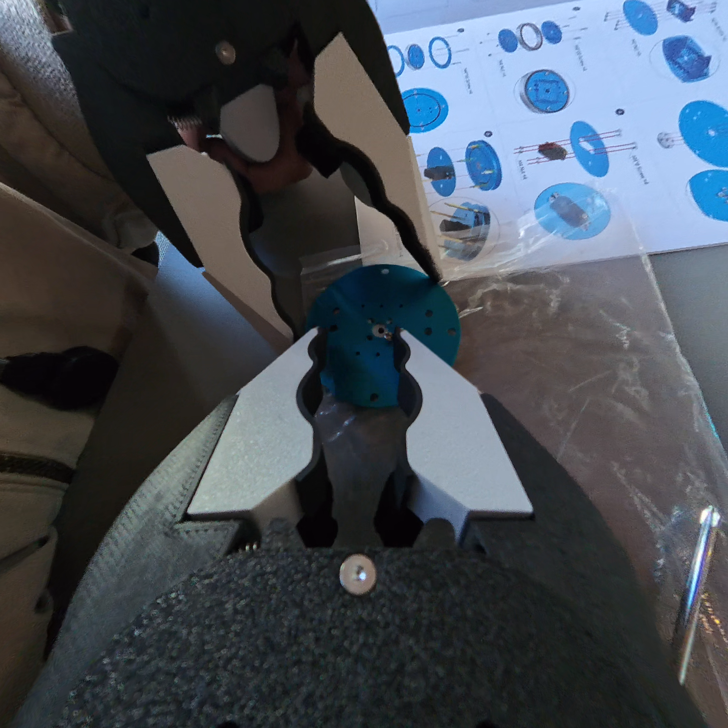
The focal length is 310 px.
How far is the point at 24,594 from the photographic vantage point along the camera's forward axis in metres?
0.122

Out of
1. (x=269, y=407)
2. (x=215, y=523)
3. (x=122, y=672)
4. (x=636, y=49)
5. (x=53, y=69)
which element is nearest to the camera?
(x=122, y=672)

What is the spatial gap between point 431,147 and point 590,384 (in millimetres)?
170

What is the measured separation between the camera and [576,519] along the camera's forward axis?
61mm

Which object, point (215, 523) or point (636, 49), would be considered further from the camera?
point (636, 49)

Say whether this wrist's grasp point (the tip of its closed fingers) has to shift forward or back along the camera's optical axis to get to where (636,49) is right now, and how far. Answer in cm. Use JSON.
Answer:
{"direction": "forward", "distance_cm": 4.9}

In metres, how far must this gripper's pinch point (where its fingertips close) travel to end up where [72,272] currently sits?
0.154

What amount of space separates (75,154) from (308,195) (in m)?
0.132

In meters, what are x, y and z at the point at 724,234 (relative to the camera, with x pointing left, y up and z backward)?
(-0.191, 0.068, -0.162)

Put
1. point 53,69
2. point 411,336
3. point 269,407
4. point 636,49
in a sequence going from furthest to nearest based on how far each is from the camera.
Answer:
point 636,49
point 53,69
point 411,336
point 269,407

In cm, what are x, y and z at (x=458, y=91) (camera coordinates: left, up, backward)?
(-6.4, 18.4, -20.6)

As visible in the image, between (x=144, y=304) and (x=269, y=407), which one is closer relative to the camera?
(x=269, y=407)

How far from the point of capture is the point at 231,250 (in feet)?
0.399

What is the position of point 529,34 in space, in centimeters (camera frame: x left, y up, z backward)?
(-11.5, 23.0, -21.3)

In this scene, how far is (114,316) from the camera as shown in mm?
177

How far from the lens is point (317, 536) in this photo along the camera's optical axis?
0.137 m

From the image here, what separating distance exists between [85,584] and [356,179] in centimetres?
17.4

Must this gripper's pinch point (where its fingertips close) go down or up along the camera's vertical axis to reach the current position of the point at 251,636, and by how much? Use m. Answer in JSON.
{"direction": "down", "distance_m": 0.054}

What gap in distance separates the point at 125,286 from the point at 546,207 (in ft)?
0.829

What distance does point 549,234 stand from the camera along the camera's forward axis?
171 millimetres

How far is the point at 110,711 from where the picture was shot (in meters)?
0.037

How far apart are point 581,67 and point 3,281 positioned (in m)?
0.347

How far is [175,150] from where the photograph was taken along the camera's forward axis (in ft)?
0.351

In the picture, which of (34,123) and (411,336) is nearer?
(411,336)

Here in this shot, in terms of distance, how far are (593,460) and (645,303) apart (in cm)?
8.6

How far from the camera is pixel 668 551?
124 millimetres

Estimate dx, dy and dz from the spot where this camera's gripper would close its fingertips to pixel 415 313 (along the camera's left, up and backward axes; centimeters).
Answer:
(-2.7, 1.1, -0.6)
